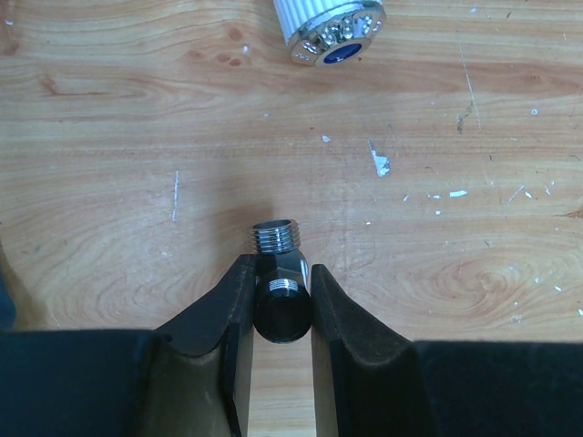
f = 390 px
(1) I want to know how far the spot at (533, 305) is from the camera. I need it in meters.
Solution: Looks like 0.205 meters.
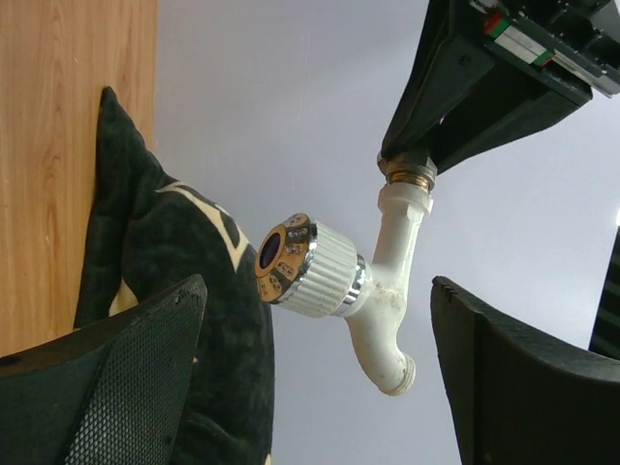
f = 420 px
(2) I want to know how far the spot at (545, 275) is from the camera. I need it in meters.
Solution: Looks like 0.833 meters.
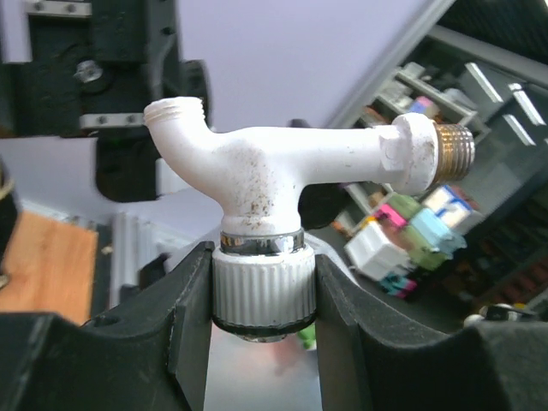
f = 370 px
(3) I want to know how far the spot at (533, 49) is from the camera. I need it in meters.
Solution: Looks like 3.691 meters.
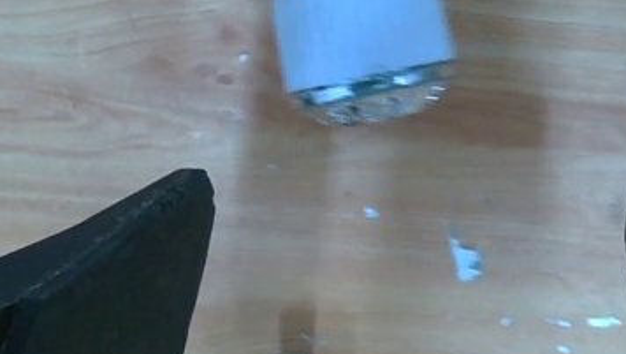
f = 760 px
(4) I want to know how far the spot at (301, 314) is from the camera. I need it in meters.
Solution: Looks like 0.211 meters.
